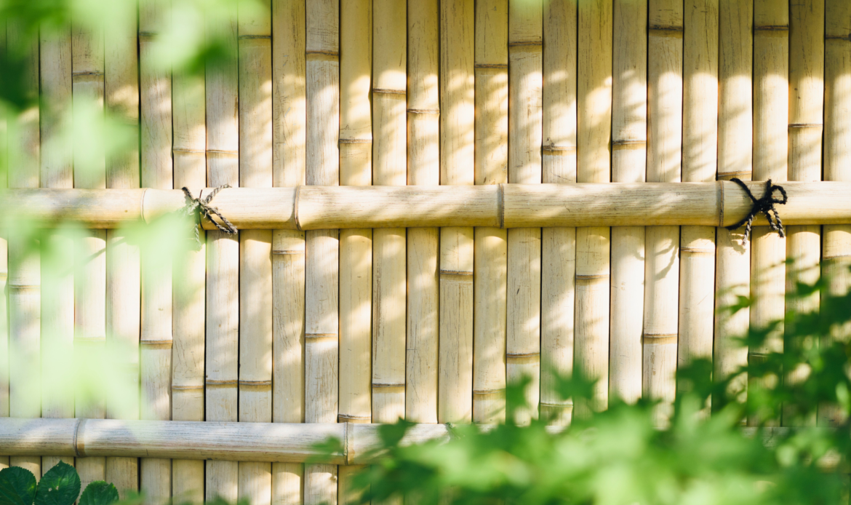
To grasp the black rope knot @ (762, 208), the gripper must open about 4 inches.
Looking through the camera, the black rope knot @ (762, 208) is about 38 inches away.
